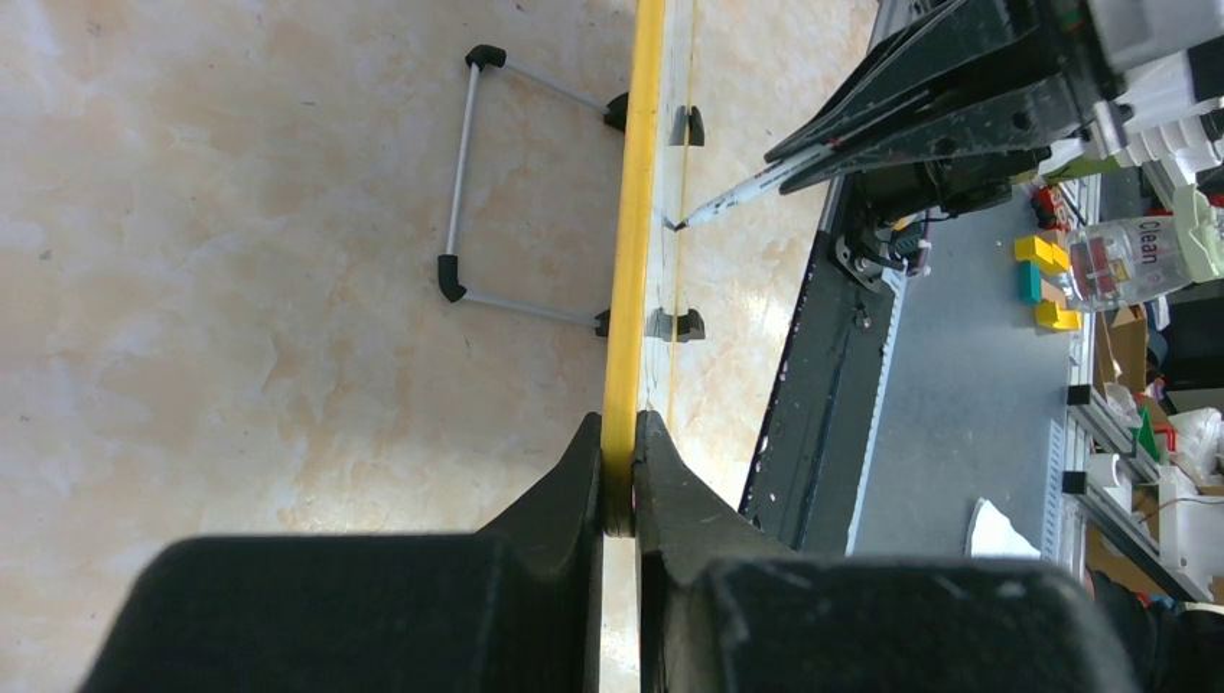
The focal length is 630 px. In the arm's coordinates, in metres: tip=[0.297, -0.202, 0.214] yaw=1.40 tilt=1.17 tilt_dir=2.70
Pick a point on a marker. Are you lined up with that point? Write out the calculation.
Marker: at (801, 159)
Going straight down, the gripper lands at: (402, 457)
Offset right in the picture ≈ 0.126 m
Offset up in the picture ≈ 0.132 m
Picture right, in the arm's axes = (cos(yaw), sin(yaw)) = (cos(1.40), sin(1.40)) = (0.170, 0.985)
Picture up, in the arm's axes = (-sin(yaw), cos(yaw)) = (-0.985, 0.170)
Move = offset right × picture right + offset up × picture up = 0.126 × (0.170, 0.985) + 0.132 × (-0.985, 0.170) = (-0.109, 0.147) m
New position = tip + move = (0.297, -0.202) + (-0.109, 0.147) = (0.188, -0.055) m
Distance to move = √((-0.109)² + 0.147²) = 0.183 m
Lined up (within 0.02 m)? 0.183 ≥ 0.02, so no
